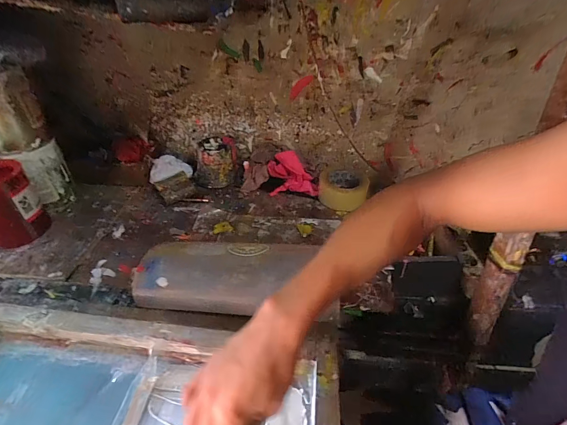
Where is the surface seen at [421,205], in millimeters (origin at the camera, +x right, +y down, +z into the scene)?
(142, -7, 331)

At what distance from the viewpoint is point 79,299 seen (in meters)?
0.522

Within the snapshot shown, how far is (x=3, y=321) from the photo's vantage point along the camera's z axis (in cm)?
44.0

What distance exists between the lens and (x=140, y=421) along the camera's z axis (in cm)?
38.5

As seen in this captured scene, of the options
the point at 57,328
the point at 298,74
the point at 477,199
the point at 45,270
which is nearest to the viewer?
the point at 477,199

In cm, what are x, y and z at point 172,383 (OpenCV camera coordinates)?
(-14.7, 22.7, 42.0)

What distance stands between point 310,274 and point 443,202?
0.151 m

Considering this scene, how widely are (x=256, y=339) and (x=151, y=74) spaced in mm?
610

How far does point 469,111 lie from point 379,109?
0.632ft

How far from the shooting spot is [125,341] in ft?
1.420

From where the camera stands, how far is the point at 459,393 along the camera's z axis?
1.475ft

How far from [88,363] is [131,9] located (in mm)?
586

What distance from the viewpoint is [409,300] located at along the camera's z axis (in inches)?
27.14

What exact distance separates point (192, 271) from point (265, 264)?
114 millimetres

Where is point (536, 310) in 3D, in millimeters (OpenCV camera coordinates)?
(525, 204, 668)

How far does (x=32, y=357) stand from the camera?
0.435 metres

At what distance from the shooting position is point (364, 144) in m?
0.759

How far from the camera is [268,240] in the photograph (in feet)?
2.064

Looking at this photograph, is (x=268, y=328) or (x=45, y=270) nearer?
(x=268, y=328)

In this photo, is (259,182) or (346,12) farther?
(259,182)

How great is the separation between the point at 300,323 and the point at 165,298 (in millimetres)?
268

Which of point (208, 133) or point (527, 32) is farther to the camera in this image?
point (208, 133)

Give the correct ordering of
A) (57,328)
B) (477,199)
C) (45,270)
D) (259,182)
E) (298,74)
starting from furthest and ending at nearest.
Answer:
(259,182) → (298,74) → (45,270) → (57,328) → (477,199)
